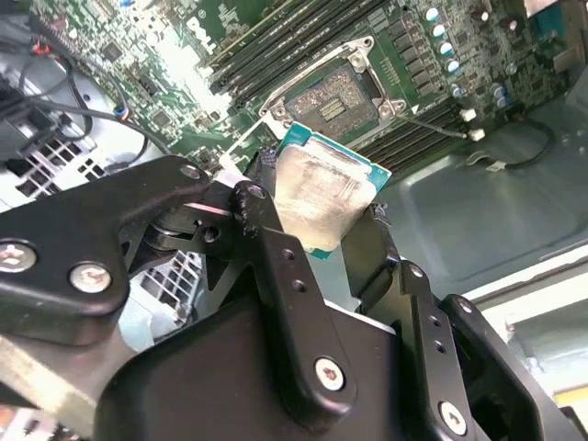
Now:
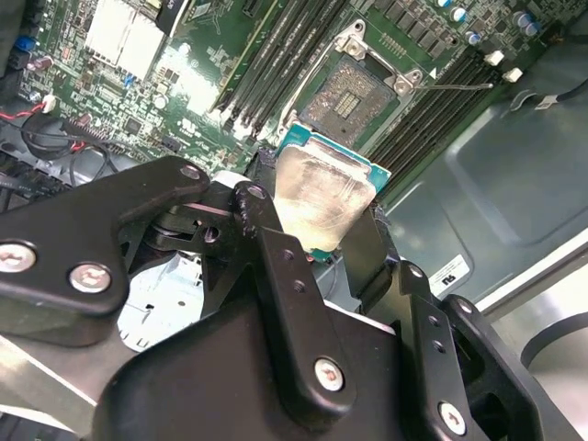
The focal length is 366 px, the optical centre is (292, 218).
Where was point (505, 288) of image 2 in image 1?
hidden
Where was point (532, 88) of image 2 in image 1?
[487, 151]
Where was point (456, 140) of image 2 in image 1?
[413, 173]
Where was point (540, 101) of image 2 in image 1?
[491, 164]
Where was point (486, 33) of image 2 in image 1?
[467, 91]
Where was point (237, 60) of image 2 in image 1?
[248, 28]
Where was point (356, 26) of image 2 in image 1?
[366, 41]
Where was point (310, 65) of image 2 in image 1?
[312, 60]
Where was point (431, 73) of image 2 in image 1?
[413, 108]
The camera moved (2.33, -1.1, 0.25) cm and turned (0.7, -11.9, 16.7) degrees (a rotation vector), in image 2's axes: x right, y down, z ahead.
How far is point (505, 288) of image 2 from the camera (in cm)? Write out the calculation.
Match in image 1: hidden, so can't triangulate
Depth by eye ~ 18.8 cm
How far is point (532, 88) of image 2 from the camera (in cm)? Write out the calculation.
Match in image 1: (487, 151)
Lens distortion: small
With the camera's turn undone = (487, 151) rotated by (-0.7, 11.9, -16.7) degrees = (564, 74)
Parallax in x = 564 - 532 = 32 px
Pixels from centre = 564 - 292 = 272 px
Depth = (focal length * move right - pixels from centre * move ahead) / parallax = (366 * 2.33 - 272 * 0.25) / 32 = (852.78 - 68) / 32 = 784.78 / 32 = 24.5 cm
